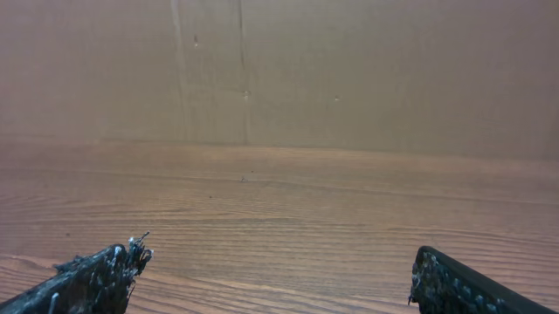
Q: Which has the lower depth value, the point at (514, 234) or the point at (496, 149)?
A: the point at (514, 234)
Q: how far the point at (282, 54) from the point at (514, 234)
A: 473 mm
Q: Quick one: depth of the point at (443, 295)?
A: 79 mm
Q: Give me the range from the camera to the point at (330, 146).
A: 627 mm
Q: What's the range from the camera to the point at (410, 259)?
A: 334 mm
